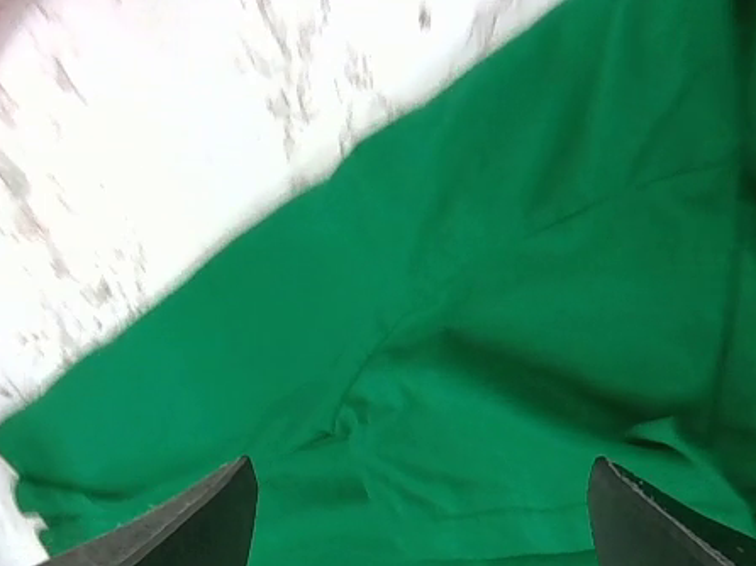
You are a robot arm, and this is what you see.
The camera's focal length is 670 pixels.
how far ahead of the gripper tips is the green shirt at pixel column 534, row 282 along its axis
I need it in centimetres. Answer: Approx. 10.7 cm.
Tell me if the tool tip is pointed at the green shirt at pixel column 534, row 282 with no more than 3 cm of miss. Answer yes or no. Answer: no
